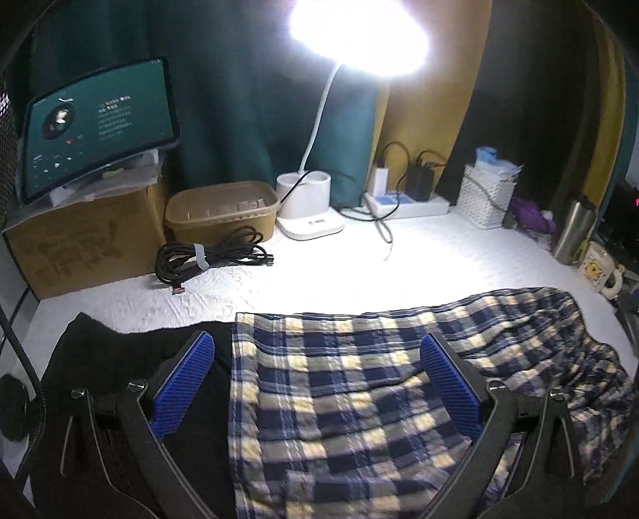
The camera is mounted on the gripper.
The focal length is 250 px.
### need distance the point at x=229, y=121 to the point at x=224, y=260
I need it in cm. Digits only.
21

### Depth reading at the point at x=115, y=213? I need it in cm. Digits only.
20

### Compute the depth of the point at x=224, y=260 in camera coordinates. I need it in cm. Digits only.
30

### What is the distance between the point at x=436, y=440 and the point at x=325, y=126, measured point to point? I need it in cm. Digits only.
40

